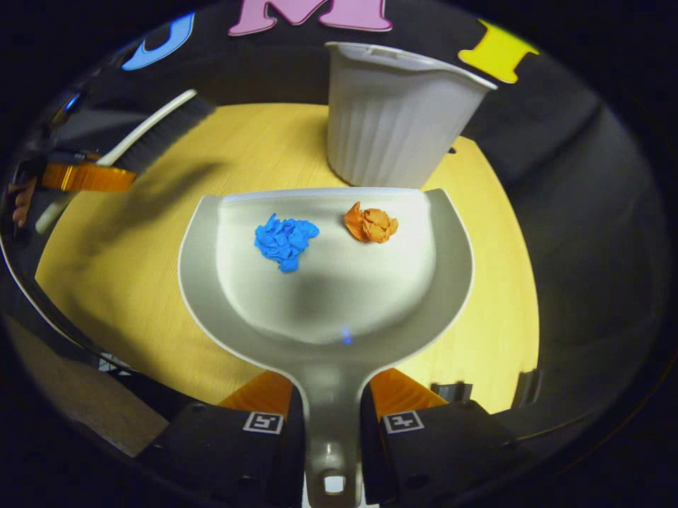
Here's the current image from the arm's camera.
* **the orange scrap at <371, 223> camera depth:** 17.3 centimetres.
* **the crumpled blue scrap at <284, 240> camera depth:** 17.6 centimetres.
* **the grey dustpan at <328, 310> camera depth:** 15.8 centimetres.
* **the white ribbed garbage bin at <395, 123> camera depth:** 19.6 centimetres.
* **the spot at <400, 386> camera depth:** 9.2 centimetres.
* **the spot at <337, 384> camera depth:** 10.1 centimetres.
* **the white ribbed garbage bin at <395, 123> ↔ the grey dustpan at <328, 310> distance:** 21.6 centimetres.
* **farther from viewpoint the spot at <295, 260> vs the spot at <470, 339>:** The spot at <470, 339>.
